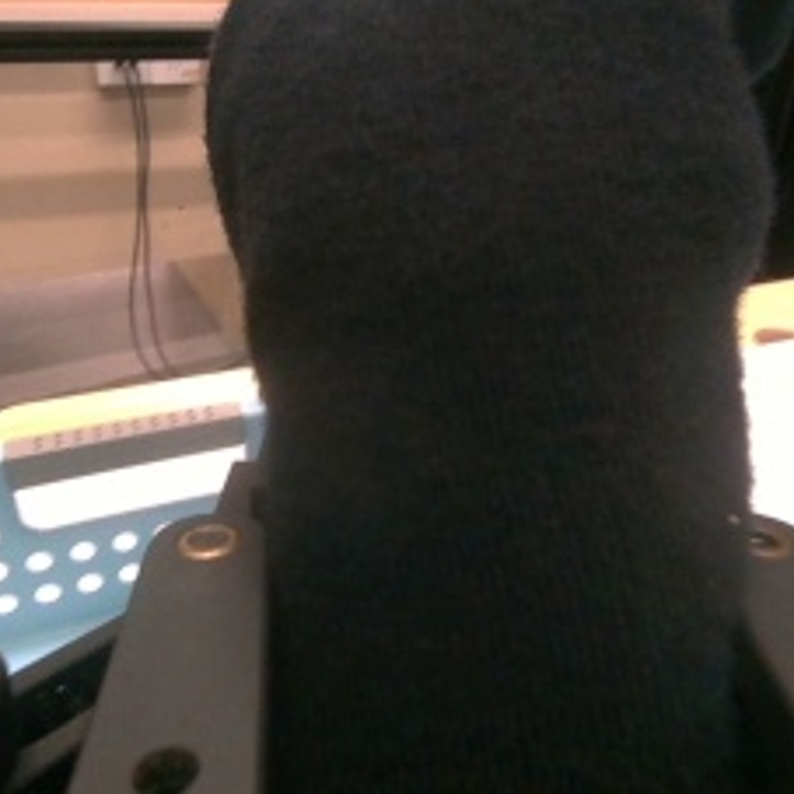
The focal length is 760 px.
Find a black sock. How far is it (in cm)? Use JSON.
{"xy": [491, 390], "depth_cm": 5.9}
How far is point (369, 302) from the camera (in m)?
0.061
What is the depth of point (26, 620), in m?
0.277
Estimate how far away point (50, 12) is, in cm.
113.1
